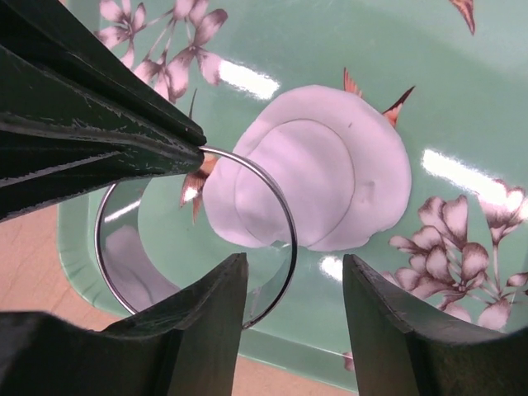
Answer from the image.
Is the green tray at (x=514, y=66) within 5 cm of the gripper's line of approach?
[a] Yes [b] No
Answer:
[b]
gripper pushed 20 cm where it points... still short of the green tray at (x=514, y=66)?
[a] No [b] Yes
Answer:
[a]
